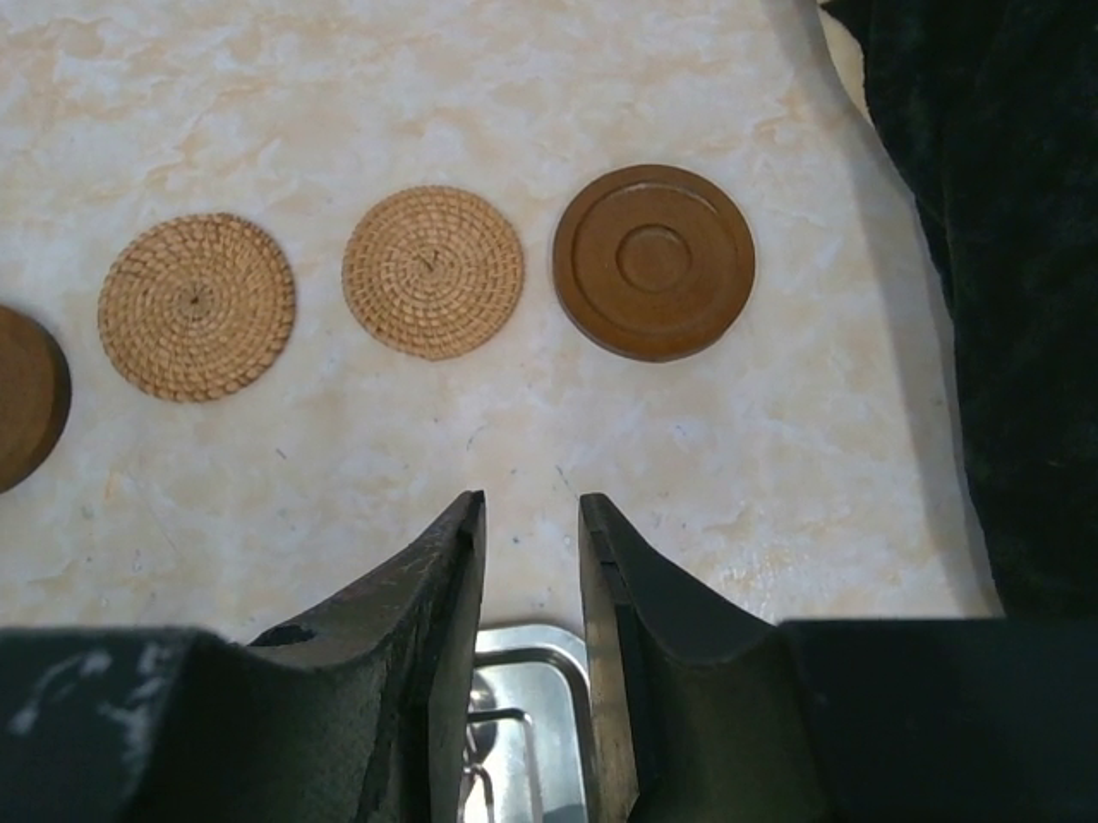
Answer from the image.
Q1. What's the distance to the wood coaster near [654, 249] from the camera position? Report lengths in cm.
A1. Roughly 36.5 centimeters.

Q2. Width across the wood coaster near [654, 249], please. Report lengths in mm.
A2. Roughly 106 millimeters.

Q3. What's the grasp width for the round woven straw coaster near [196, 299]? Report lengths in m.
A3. Roughly 0.107 meters.

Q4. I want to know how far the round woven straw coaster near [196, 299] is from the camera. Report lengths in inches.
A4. Roughly 14.3 inches.

